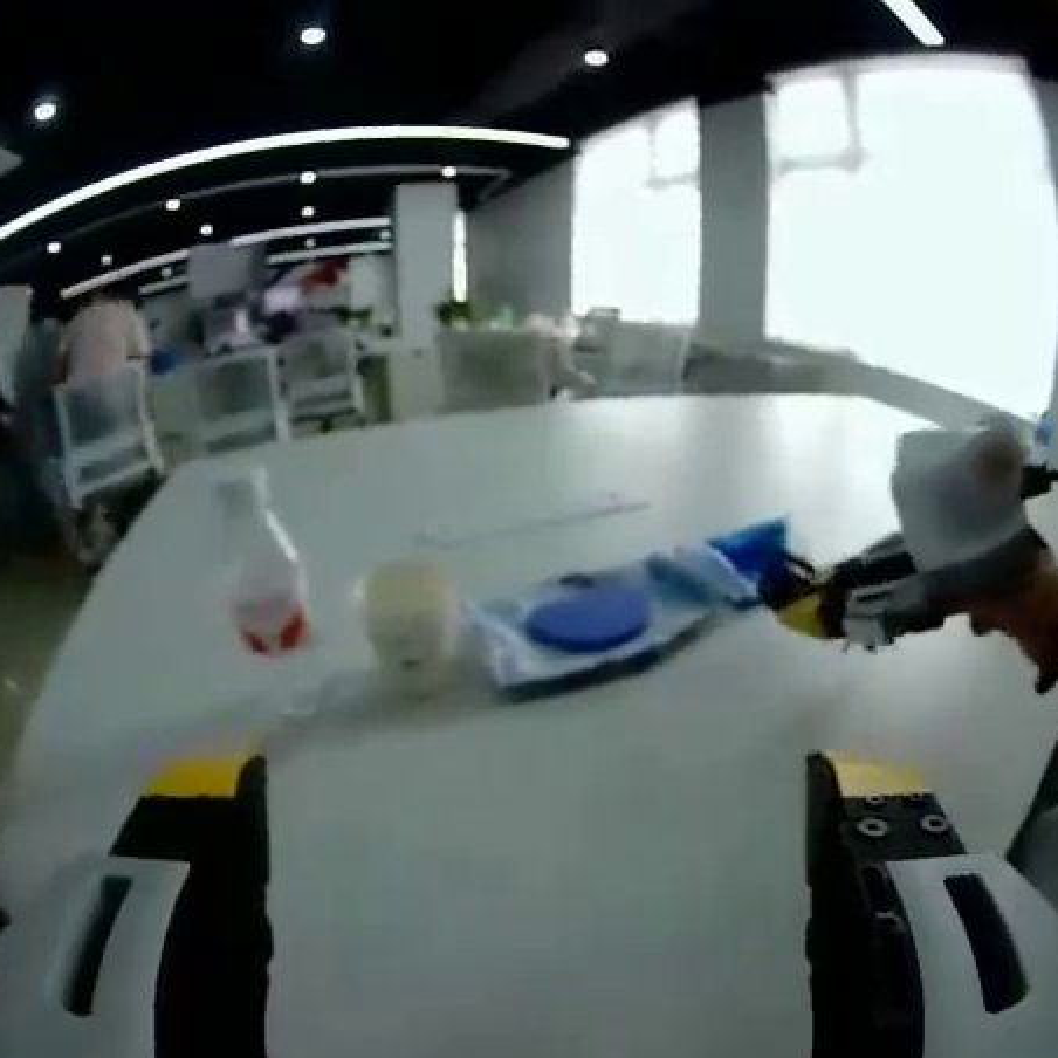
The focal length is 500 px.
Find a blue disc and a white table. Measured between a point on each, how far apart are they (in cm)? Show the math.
Blue disc: pixel (588, 616), depth: about 40.7 cm
White table: pixel (537, 937), depth: about 18.7 cm
Gap in the image plane: about 13.9 cm
Depth gap = 40.7 - 18.7 = 22.0 cm
Total distance = sqrt(gap in the image plane^2 + depth gap^2) = sqrt(13.9^2 + 22.0^2) = 26.0 cm
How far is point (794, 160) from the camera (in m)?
1.82
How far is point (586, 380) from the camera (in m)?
2.65
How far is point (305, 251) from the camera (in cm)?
509.6
